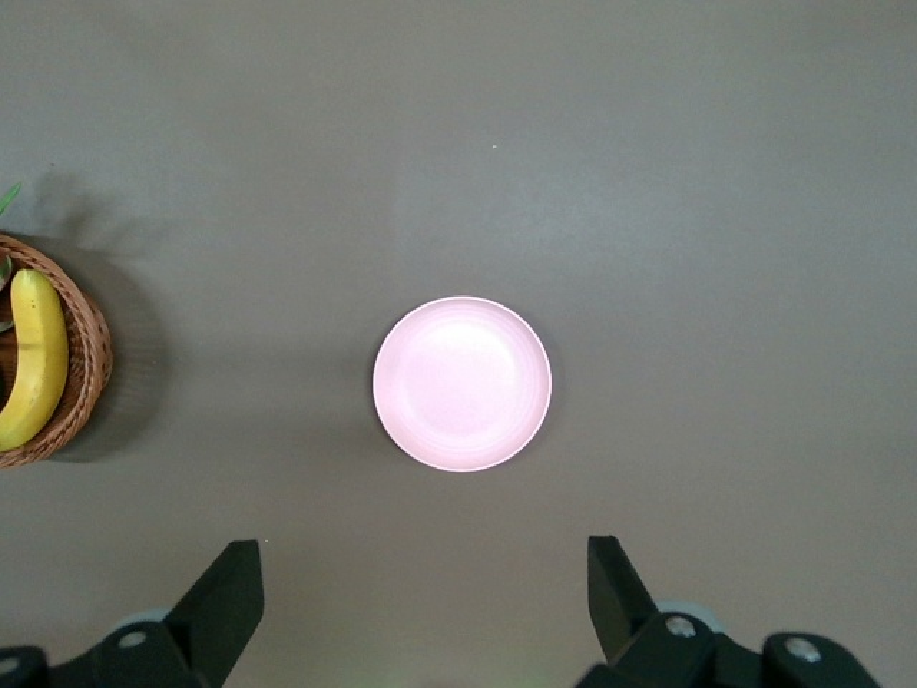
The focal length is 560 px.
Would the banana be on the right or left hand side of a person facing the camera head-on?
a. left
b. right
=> b. right
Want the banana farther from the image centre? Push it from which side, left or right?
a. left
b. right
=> b. right
